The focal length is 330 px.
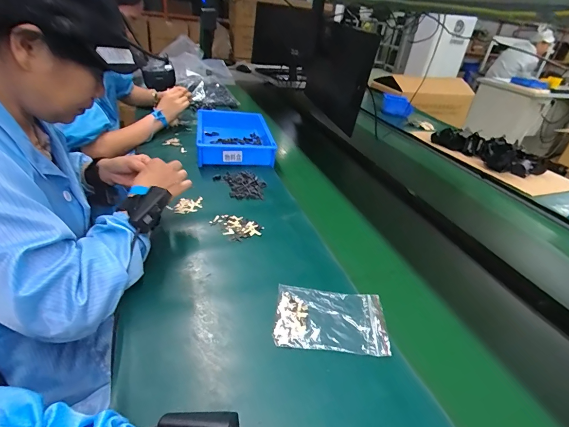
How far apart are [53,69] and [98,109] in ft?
1.22

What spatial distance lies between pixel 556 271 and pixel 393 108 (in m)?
0.82

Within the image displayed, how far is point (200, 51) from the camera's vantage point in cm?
101.4

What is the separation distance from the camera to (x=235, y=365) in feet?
1.32

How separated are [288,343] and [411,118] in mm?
1151

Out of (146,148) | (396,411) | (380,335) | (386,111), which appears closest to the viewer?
(396,411)

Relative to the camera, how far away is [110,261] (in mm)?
407

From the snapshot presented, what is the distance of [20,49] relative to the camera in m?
0.33

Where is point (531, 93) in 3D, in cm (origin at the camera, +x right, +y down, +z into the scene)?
(156.1, -76.1, 207.5)

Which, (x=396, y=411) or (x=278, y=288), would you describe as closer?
(x=396, y=411)

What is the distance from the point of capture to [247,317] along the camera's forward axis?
0.45 m

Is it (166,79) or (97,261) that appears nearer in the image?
(97,261)

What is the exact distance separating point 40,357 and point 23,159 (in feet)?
0.90

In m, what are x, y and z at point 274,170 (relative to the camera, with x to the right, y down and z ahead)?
(-0.026, -0.105, 0.808)

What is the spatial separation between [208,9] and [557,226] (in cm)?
105.4

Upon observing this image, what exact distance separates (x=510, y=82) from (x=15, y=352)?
2735 mm

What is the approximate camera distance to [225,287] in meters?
0.50

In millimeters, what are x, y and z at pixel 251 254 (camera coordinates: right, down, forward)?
(-58, 71, 568)

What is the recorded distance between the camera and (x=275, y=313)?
0.46 m

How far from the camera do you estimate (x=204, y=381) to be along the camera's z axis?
0.38 meters

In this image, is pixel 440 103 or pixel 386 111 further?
pixel 440 103

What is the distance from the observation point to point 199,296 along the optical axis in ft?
1.59

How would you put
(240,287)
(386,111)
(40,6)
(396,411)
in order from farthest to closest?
(386,111)
(240,287)
(396,411)
(40,6)
